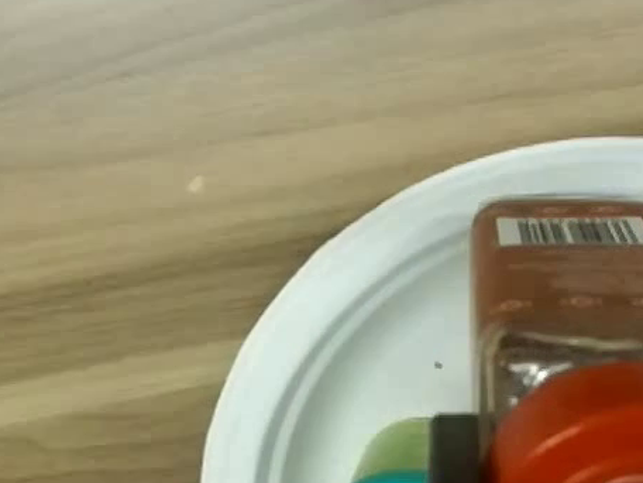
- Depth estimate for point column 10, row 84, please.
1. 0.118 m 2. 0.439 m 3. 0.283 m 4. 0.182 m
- 3
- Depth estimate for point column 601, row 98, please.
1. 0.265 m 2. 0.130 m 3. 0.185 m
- 1
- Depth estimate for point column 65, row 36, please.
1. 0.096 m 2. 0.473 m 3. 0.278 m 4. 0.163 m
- 3
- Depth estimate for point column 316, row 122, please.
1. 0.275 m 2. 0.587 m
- 1
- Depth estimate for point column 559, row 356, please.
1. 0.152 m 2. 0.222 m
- 1
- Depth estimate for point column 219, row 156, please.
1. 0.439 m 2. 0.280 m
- 2
